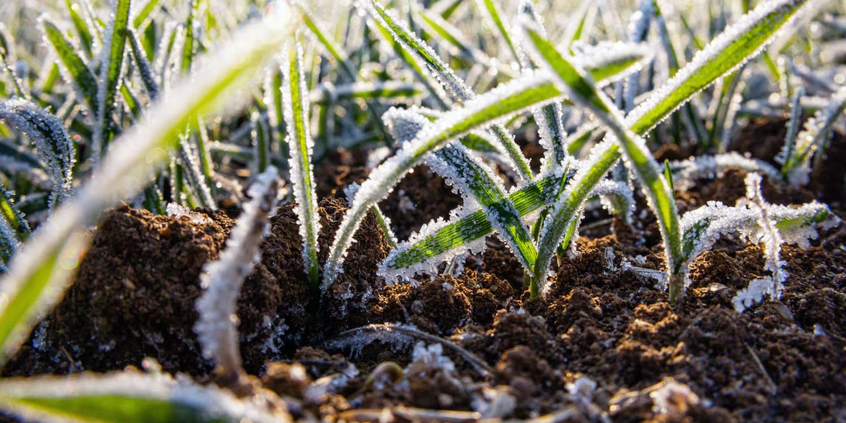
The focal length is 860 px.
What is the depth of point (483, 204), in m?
0.299
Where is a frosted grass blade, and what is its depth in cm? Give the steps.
Location: (632, 154)
Opposite edges: (531, 22), (673, 299)
Span in pixels = sqrt((673 - 531)^2 + (299 - 22)^2) = 311 px
Actual span: about 9.0 cm
Depth = focal length * actual span / span in pixels = 860 * 9.0 / 311 = 24.9 cm
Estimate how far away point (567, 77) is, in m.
0.233
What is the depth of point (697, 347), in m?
0.256
